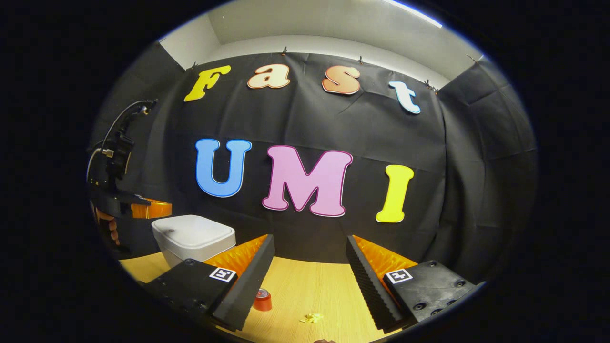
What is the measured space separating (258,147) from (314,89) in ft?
1.491

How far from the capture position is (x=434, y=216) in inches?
26.33

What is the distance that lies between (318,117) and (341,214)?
52.7 cm

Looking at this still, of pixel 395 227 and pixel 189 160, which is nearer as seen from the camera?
pixel 189 160

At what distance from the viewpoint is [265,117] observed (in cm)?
68.3

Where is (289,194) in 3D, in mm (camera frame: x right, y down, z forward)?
(-85, 89, 670)

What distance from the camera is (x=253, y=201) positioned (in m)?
0.681

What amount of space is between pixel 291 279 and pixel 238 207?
47.0 cm

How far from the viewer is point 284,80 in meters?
0.686

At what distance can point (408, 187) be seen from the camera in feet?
2.214

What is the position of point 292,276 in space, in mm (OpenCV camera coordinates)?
(-74, 535, 569)

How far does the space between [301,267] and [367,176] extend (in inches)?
24.52

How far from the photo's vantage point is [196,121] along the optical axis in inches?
22.00

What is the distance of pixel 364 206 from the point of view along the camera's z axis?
0.673 m

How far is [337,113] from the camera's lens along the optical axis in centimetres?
67.6

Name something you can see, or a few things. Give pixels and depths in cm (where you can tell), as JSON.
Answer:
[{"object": "wooden table", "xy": [305, 291], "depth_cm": 45.7}, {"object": "red pop can", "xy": [263, 300]}, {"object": "white desktop bin", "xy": [192, 235]}]

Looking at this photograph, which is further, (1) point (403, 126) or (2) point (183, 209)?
(1) point (403, 126)
